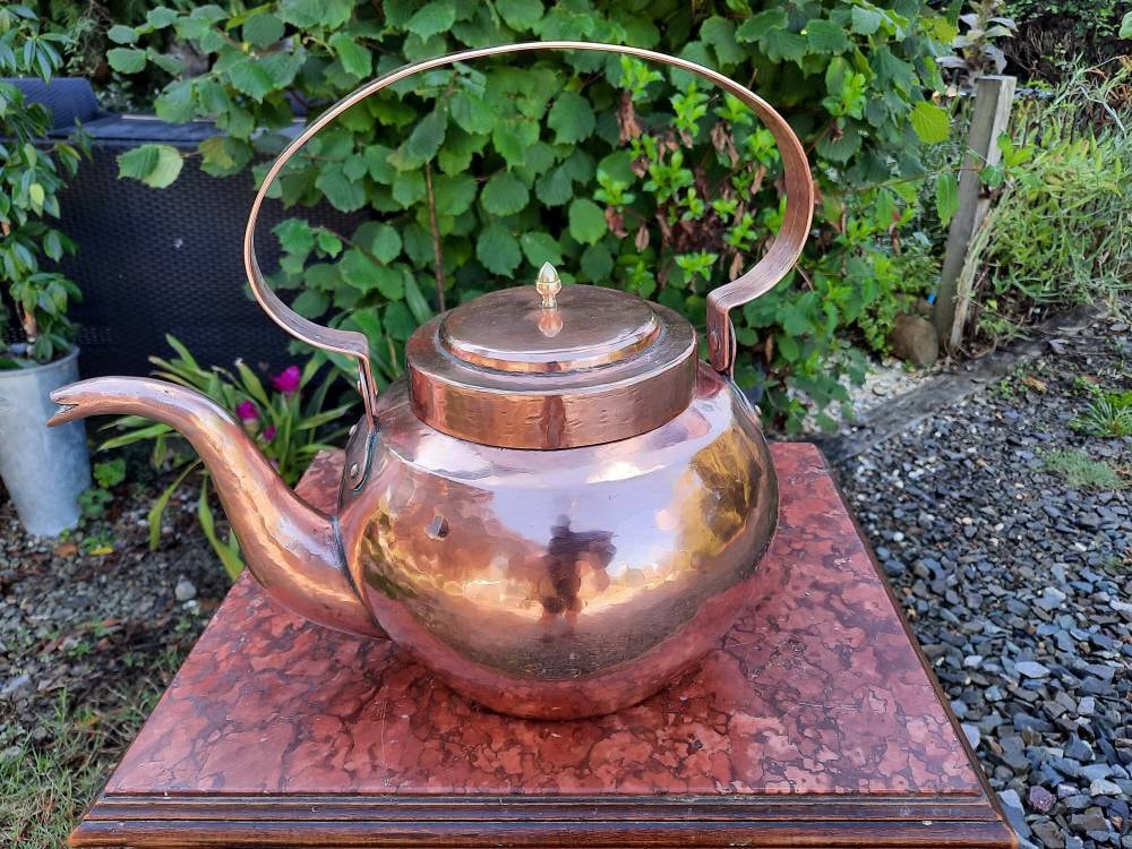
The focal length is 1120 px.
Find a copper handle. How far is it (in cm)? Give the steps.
Pixel: (714, 299)
Edges: (243, 240), (809, 190)
Apparent size = sqrt((809 - 243)^2 + (240 - 190)^2) = 568 px
Physical size ≈ 35.4 cm
Depth = focal length * physical size / apparent size = 1120 * 35.4 / 568 = 69.8 cm
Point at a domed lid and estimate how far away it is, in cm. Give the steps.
Pixel: (551, 367)
Edges: (409, 374), (694, 360)
Apparent size = sqrt((694 - 409)^2 + (374 - 360)^2) = 285 px
Physical size ≈ 15.5 cm
Depth = focal length * physical size / apparent size = 1120 * 15.5 / 285 = 60.9 cm
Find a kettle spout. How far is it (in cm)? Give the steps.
Pixel: (245, 497)
Edges: (97, 377), (383, 633)
Apparent size = sqrt((383 - 97)^2 + (633 - 377)^2) = 384 px
Physical size ≈ 21.9 cm
Depth = focal length * physical size / apparent size = 1120 * 21.9 / 384 = 63.9 cm
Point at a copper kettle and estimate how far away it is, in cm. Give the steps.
Pixel: (521, 472)
Edges: (51, 421), (759, 432)
Apparent size = sqrt((759 - 51)^2 + (432 - 421)^2) = 708 px
Physical size ≈ 38.5 cm
Depth = focal length * physical size / apparent size = 1120 * 38.5 / 708 = 60.9 cm
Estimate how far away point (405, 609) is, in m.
0.612
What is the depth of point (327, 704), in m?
0.689
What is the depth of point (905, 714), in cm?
66.9
